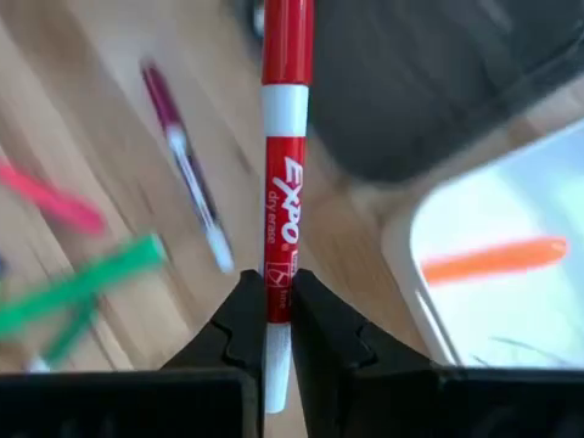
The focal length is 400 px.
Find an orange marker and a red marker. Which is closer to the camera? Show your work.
Orange marker: at (490, 259), depth ≈ 22.5 cm
Red marker: at (285, 181), depth ≈ 8.7 cm
Comparison: 8.7 < 22.5
Closer: red marker
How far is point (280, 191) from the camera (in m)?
0.09
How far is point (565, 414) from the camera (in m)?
0.04
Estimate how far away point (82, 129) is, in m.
0.26
